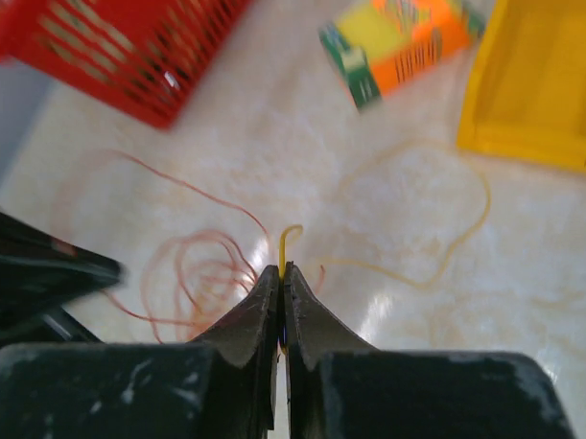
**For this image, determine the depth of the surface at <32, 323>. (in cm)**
24.4 cm

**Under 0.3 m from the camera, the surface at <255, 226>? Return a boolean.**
False

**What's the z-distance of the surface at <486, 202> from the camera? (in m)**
0.362 m

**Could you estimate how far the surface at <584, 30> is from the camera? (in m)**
0.366 m

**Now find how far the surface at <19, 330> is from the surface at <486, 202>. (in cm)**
39.4 cm

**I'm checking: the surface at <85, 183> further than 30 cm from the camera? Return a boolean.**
True

